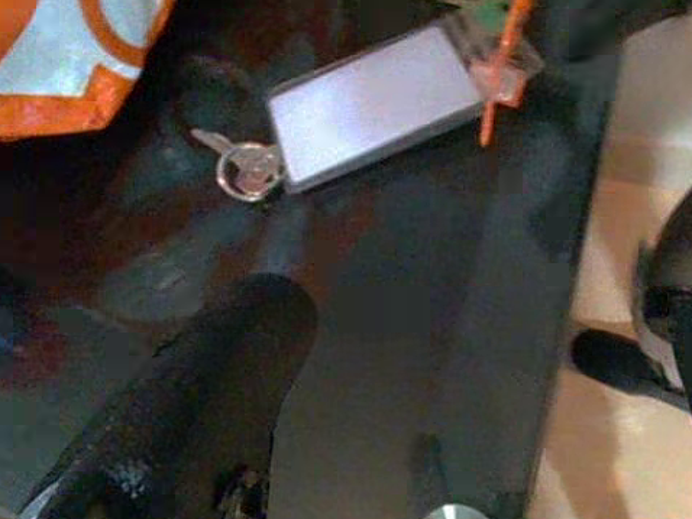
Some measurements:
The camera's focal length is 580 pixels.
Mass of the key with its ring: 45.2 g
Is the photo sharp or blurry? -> The photo is somewhat blurry and grainy.
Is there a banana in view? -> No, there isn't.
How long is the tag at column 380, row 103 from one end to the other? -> Roughly 3.3 inches.
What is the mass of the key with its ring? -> The key with its ring has a mass of 45.2 g.
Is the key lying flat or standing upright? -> The key is lying flat on the dark surface.
